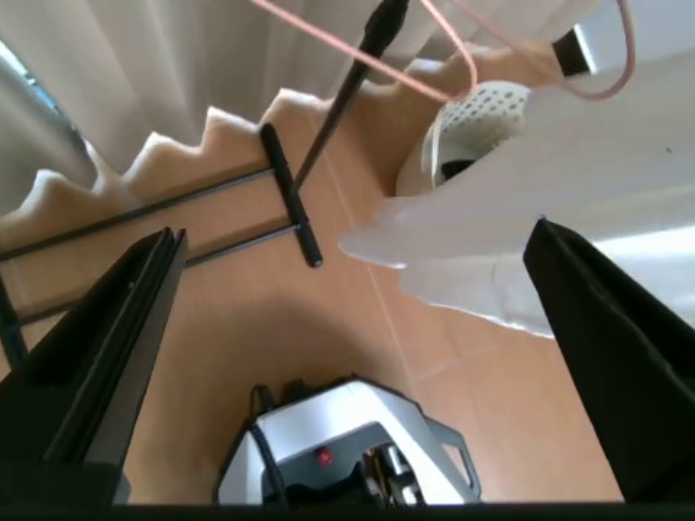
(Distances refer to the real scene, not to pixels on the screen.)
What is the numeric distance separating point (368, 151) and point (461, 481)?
0.87 meters

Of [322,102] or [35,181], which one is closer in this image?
[35,181]

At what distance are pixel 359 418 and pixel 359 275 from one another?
427 mm

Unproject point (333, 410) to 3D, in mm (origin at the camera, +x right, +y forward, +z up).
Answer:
(-30, 979, -310)

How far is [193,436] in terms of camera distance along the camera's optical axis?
114.4cm

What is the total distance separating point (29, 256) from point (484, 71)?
1370 millimetres

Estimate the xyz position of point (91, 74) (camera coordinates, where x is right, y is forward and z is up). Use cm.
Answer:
(-42.1, 75.2, 30.7)

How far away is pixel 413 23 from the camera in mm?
1075

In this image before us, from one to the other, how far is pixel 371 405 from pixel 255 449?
0.25m

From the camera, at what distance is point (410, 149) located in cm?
138.9

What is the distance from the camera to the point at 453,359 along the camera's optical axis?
1342 mm

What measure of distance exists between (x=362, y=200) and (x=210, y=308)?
1.667 ft

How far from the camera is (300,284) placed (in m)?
1.26

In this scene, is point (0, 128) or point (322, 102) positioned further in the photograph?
point (322, 102)

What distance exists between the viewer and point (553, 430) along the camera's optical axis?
4.559 feet

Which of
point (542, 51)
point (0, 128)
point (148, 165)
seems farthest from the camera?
point (542, 51)

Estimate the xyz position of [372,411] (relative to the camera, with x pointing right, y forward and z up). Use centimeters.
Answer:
(5.2, 100.1, -31.8)

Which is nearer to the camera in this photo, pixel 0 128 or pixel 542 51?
pixel 0 128

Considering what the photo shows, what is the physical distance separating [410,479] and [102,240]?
0.92 meters

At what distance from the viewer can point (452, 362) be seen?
1339 mm

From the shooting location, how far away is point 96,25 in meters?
0.69

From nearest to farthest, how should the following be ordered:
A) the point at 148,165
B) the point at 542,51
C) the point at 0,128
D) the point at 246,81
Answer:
the point at 0,128 → the point at 246,81 → the point at 148,165 → the point at 542,51

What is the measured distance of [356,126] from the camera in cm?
135.9
